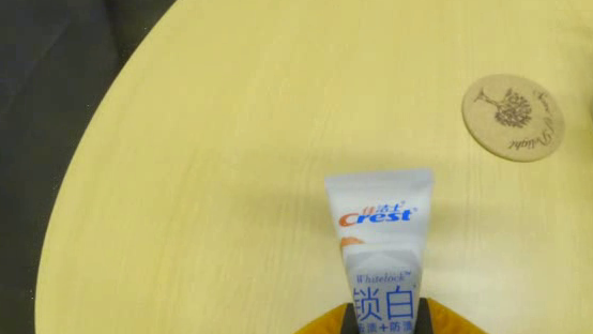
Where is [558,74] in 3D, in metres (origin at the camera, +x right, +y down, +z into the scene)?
(0.278, -0.118, 0.279)

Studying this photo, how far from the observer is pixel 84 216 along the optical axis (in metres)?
0.328

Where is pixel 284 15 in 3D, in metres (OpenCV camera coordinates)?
(-0.025, -0.220, 0.406)

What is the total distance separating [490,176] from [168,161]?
0.303 metres

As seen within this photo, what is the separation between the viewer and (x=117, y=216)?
12.46 inches

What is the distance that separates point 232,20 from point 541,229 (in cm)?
45.1

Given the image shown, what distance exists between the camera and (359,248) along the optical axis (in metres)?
0.119

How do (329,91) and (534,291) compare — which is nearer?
(534,291)

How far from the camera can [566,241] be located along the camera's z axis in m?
0.207

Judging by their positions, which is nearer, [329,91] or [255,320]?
[255,320]

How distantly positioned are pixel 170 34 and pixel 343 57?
0.269m

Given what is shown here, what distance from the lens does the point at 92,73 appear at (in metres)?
0.713

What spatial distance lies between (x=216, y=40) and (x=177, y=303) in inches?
13.55

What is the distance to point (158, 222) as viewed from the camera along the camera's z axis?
0.990 ft

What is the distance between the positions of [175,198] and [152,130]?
10.3 cm

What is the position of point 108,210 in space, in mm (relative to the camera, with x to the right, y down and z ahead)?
(-203, 51, 323)

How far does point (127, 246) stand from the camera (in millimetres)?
298

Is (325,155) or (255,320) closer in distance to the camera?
(255,320)

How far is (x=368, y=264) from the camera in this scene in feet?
0.386

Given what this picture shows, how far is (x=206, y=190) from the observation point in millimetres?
306

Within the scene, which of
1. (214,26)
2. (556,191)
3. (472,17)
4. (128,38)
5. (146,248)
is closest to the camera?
(556,191)

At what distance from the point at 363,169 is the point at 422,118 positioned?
0.258 feet

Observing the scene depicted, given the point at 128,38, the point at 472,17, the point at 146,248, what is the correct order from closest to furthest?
the point at 146,248 < the point at 472,17 < the point at 128,38
